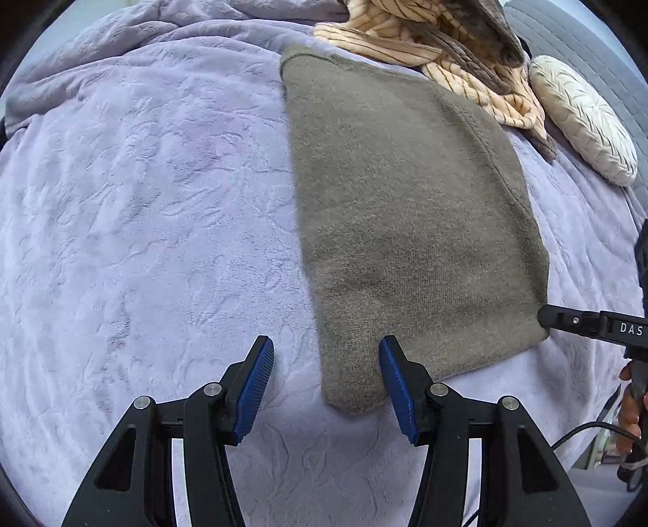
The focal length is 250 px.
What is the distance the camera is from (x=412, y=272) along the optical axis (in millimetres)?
132

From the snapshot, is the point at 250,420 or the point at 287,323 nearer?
the point at 250,420

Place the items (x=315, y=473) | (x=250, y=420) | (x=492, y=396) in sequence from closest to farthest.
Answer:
1. (x=250, y=420)
2. (x=315, y=473)
3. (x=492, y=396)

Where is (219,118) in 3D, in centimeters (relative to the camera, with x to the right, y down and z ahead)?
(-8.6, -12.8, 16.2)

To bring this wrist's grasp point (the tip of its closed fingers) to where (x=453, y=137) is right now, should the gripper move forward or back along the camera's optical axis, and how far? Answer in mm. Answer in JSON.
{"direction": "forward", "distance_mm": 29}

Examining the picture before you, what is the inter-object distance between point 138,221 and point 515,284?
0.276 meters

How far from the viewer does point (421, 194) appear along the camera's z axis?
5.49 inches

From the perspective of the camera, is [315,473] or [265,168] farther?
[265,168]

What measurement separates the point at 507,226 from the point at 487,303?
6.5cm

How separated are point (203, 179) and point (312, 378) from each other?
0.148m

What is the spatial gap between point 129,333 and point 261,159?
0.149 metres

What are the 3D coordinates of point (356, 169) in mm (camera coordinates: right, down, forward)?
(19, -63, 141)

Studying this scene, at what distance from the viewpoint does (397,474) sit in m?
0.122

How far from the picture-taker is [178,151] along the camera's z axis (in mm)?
150

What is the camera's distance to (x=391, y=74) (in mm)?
171

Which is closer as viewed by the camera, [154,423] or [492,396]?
[154,423]

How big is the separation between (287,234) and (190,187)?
7.9 centimetres

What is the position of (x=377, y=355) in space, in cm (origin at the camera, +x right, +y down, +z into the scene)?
(2.8, 4.3, 12.3)

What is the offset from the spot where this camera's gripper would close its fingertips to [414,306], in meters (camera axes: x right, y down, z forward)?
(0.050, -0.016, 0.000)

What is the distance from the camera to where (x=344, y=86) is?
15.6cm

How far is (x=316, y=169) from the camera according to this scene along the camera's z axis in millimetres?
143

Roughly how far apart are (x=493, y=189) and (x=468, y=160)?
30 mm

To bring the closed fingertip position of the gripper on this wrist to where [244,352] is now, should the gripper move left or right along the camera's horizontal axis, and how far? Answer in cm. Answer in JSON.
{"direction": "left", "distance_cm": 4.5}

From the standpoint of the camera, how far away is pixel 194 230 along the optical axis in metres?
0.141

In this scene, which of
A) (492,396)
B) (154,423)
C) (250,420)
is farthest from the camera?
(492,396)

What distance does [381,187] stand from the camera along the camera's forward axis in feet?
0.455

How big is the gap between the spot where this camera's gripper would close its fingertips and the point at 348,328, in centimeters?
1.5
